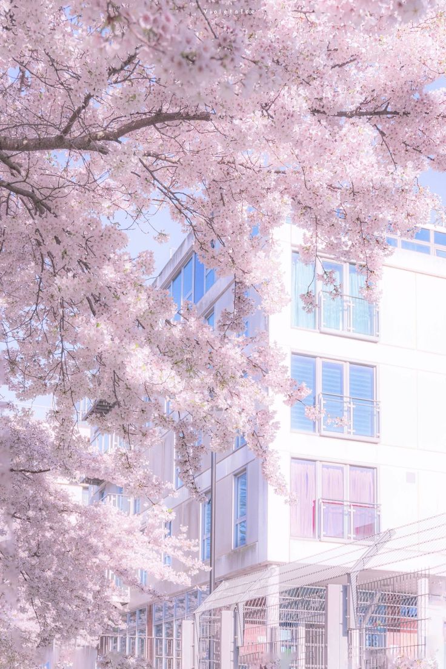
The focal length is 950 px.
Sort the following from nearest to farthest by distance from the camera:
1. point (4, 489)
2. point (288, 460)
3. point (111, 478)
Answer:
1. point (4, 489)
2. point (111, 478)
3. point (288, 460)

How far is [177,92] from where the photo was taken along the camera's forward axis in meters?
4.14

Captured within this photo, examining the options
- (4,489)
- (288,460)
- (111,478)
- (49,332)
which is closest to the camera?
(49,332)

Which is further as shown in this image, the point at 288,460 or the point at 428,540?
the point at 288,460

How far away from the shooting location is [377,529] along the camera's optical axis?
2295 centimetres

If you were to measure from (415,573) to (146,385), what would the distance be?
265cm

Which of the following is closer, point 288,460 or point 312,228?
point 312,228

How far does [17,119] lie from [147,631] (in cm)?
2703

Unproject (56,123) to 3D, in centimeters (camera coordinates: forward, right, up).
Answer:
(863, -152, 192)

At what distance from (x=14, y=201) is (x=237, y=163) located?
2336 mm

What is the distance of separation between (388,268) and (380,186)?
16.9 meters

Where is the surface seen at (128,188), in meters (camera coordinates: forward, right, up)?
(8.55, -0.85, 1.32)

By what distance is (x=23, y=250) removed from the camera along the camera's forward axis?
9.49 meters

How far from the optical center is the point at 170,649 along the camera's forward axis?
28797 millimetres

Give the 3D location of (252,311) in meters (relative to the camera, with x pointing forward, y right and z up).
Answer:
(10.72, 0.34, 0.26)

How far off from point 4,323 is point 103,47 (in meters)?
6.97

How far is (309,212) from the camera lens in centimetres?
860

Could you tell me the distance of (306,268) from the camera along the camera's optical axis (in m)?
24.2

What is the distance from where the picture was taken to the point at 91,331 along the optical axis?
746cm

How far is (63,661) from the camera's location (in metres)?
29.2

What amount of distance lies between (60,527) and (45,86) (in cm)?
1009

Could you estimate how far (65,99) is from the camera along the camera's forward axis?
7.89 meters

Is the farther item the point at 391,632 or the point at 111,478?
the point at 111,478
